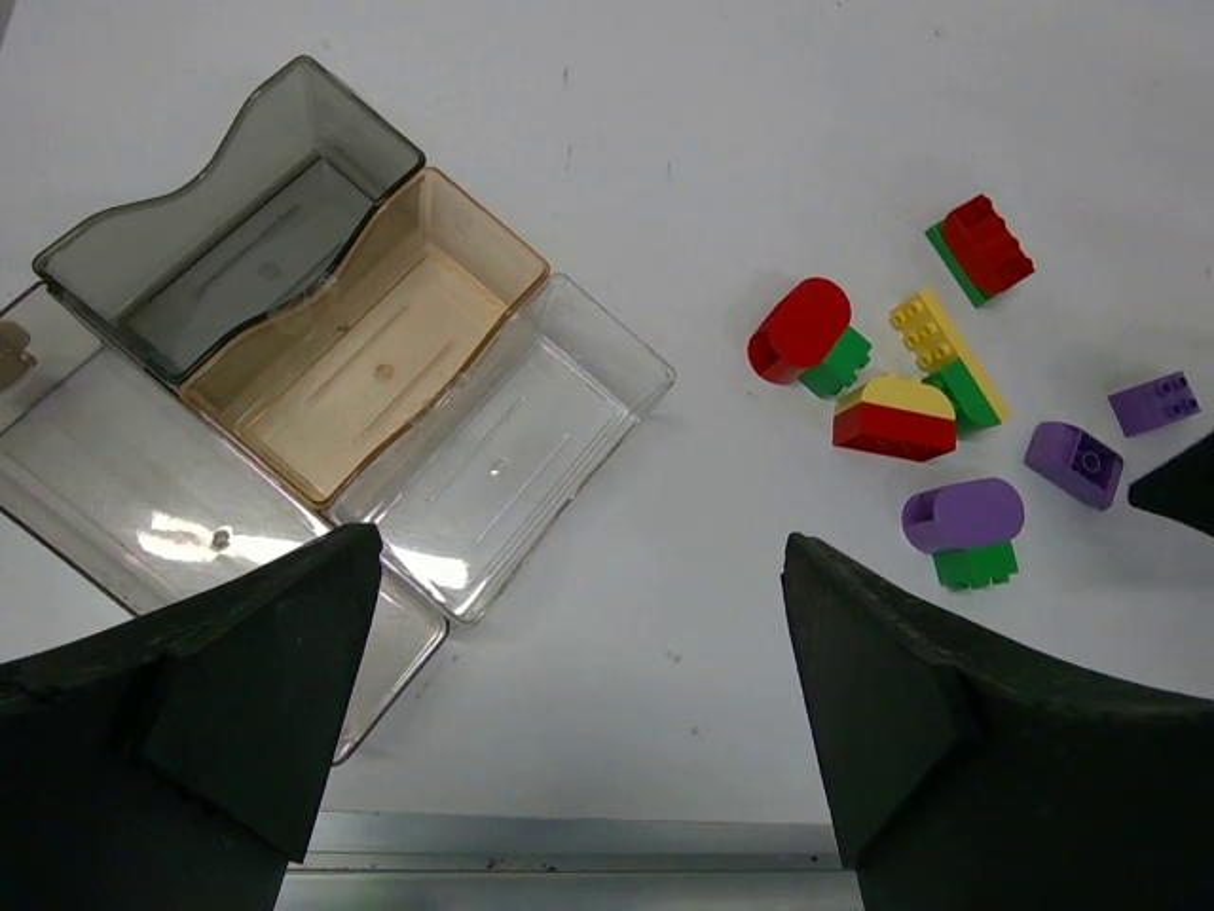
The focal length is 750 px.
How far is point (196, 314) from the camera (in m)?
0.38
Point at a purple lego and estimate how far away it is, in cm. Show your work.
Pixel: (1068, 456)
Edges: (1034, 435), (1115, 488)
Size in the image = sqrt((1115 - 1034)^2 + (488 - 435)^2) = 97 px
Real size: about 5.8 cm
Distance = focal length * real size / size in the image = 750 * 5.8 / 97 = 44.8 cm
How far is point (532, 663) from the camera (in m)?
0.39
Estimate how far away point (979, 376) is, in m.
0.46
